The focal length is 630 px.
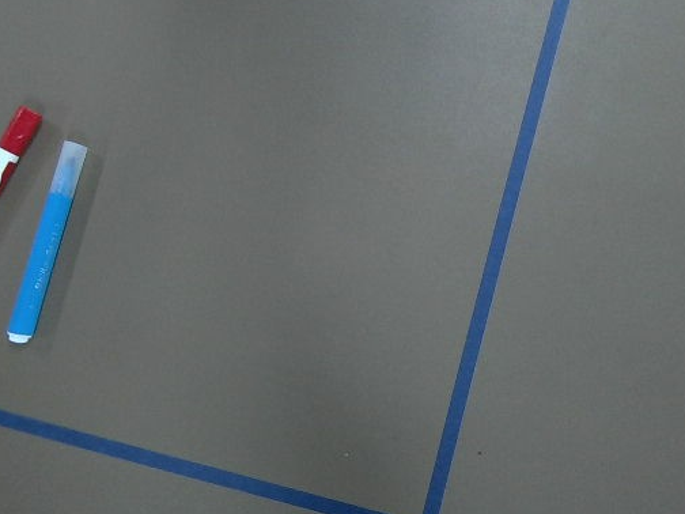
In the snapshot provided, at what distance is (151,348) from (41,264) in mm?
89

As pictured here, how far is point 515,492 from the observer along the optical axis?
0.404 m

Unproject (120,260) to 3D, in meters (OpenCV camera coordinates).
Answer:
(-0.146, 0.002, 0.411)

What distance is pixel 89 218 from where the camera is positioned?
1.351 ft

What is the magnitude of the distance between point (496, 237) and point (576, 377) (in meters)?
0.103

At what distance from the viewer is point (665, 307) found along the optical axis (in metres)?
0.408

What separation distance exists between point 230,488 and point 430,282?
185 mm

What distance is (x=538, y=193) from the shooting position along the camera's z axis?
411mm

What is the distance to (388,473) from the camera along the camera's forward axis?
405mm

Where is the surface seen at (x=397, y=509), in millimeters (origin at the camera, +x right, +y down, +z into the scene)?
(35, 161, 404)

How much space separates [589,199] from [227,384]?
0.264 metres

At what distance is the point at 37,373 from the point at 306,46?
278mm

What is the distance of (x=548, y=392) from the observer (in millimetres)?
406

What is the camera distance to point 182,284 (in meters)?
0.410

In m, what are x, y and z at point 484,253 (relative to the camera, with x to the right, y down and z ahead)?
(0.093, -0.002, 0.410)

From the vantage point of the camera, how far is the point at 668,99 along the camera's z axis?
1.356 ft

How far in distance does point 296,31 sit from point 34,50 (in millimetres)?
177

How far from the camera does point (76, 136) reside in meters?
0.414
